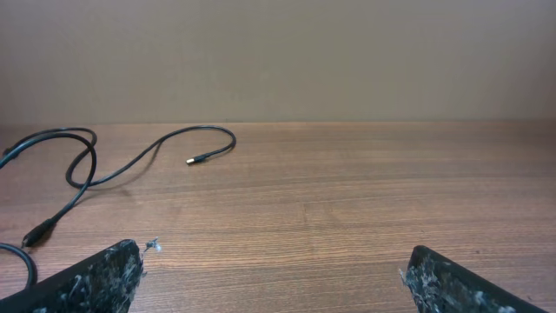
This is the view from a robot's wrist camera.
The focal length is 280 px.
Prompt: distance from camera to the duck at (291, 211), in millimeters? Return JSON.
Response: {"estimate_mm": null}

Prompt: Please give distance of the surface at (398, 120) from the surface at (304, 92). Measure in millimeters. Return JSON.
Response: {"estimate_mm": 233}

Prompt: Does the surface at (507, 243) appear closer to the camera than the surface at (32, 180) in this picture? Return JSON.
Response: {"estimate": true}

